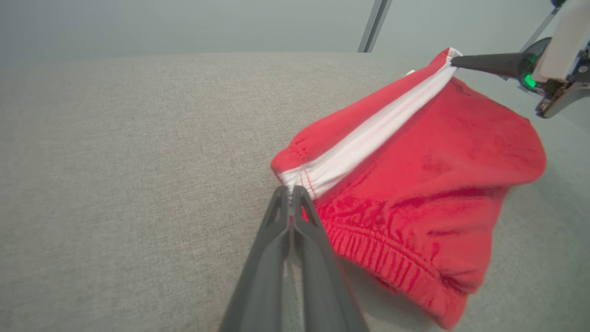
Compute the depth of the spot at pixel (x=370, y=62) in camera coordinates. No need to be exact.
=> I'd estimate 37 centimetres.
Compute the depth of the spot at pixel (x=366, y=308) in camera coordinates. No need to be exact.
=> I'd estimate 13 centimetres.
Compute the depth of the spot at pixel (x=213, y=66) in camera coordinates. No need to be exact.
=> I'd estimate 27 centimetres.
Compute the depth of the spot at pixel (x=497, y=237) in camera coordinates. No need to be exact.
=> I'd estimate 18 centimetres.
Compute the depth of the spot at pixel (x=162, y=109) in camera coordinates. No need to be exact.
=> I'd estimate 20 centimetres.
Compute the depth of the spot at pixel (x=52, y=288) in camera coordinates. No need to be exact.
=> I'd estimate 10 centimetres.
